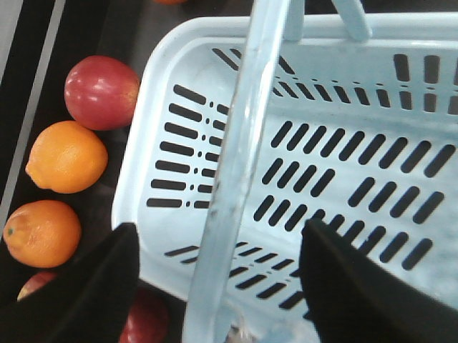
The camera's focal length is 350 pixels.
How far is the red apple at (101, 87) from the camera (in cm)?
44.3
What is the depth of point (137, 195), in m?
0.282
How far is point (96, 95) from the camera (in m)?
0.425
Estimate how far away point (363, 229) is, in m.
0.327
